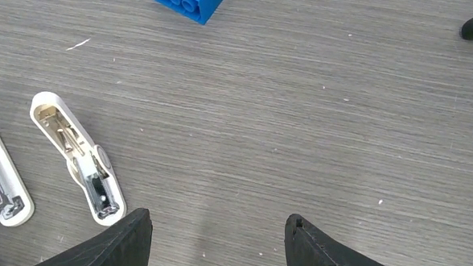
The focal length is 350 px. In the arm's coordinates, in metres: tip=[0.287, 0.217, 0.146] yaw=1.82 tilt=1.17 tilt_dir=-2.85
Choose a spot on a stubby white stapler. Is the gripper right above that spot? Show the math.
Stubby white stapler: at (84, 155)
Going straight down, the gripper lands at: (238, 250)
Error right in the picture ≈ -0.121 m
Error up in the picture ≈ 0.073 m
Picture right, in the arm's axes = (cos(yaw), sin(yaw)) = (cos(1.82), sin(1.82)) = (-0.247, 0.969)
Picture up, in the arm's axes = (-sin(yaw), cos(yaw)) = (-0.969, -0.247)
Move = error right · picture right + error up · picture up = -0.121 · (-0.247, 0.969) + 0.073 · (-0.969, -0.247) = (-0.041, -0.135) m
New position = tip + move = (0.287, 0.217) + (-0.041, -0.135) = (0.246, 0.082) m
Length of the move = √((-0.041)² + (-0.135)²) = 0.141 m
Lined up (within 0.02 m)? 0.141 ≥ 0.02, so no
